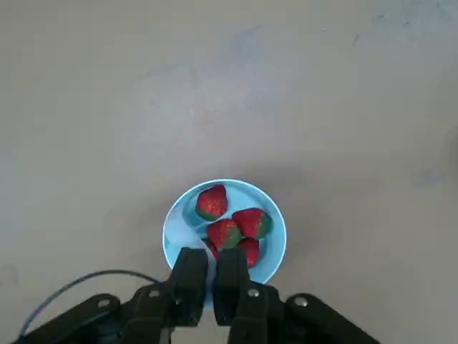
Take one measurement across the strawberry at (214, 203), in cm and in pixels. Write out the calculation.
Real size: about 3.1 cm
Edges: (197, 203), (227, 203)
Size in pixels = 227 - 197 = 30 px
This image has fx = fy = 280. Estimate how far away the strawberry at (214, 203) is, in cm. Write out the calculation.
Distance from the camera = focal length * real size / size in pixels = 280 * 3.1 / 30 = 28.9 cm
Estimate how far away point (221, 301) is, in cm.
11.4
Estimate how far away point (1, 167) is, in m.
0.294
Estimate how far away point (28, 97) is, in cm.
28.8
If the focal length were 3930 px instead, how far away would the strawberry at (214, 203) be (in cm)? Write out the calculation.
Distance from the camera = focal length * real size / size in pixels = 3930 * 3.1 / 30 = 406.1 cm
